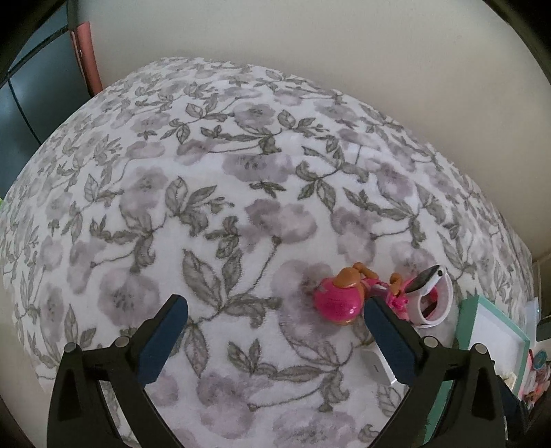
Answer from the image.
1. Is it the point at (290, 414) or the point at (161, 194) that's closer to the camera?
The point at (290, 414).
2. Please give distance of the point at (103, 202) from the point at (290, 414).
293 mm.
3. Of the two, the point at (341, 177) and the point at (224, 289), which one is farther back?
The point at (341, 177).
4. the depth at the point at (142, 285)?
160 mm.
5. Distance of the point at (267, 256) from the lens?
184 mm.
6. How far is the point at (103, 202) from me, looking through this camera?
190 mm.
